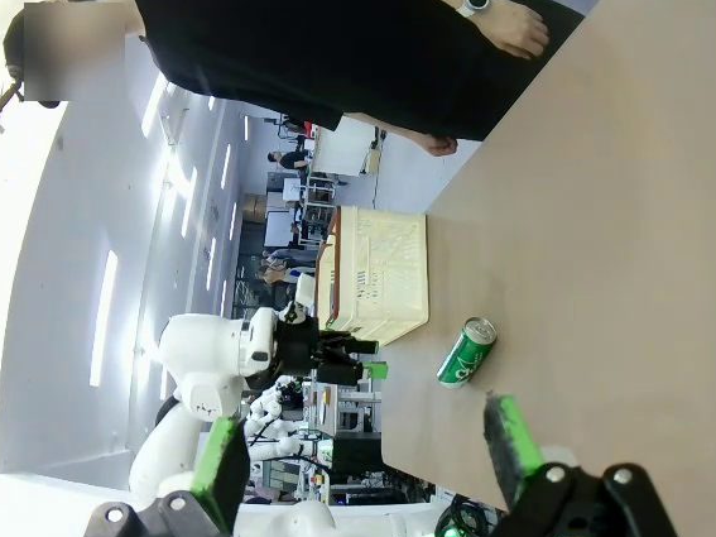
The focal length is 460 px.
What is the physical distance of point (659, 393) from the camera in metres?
0.340

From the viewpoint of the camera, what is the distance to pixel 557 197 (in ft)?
1.766

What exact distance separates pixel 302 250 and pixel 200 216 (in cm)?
127.2

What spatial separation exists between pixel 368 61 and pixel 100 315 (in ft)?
10.580

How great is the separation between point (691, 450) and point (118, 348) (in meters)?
3.946

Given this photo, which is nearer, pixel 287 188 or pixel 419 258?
pixel 419 258

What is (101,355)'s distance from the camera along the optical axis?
3156mm

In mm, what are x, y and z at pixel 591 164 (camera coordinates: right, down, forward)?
(270, -123, 473)

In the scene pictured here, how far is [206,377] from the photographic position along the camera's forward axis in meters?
0.635

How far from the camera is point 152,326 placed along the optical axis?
4.129m

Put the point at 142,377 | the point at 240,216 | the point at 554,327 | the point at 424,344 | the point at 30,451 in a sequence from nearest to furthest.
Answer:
the point at 554,327, the point at 424,344, the point at 30,451, the point at 142,377, the point at 240,216

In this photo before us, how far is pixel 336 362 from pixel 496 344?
243 mm

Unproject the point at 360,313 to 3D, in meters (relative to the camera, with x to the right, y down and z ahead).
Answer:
(0.005, 0.093, 0.933)

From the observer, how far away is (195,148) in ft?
15.623

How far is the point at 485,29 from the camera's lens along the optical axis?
68.6 cm

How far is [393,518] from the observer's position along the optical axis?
0.985 m

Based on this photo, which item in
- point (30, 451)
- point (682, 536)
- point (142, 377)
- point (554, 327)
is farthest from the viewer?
point (142, 377)

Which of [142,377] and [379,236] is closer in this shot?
[379,236]

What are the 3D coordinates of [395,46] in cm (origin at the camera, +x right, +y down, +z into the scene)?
(6.0, -36.7, 69.1)

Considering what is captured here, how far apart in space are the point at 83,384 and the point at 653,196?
3.535m

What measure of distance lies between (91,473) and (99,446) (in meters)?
0.234

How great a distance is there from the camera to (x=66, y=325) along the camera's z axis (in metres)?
2.662

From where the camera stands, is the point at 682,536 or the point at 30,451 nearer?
the point at 682,536
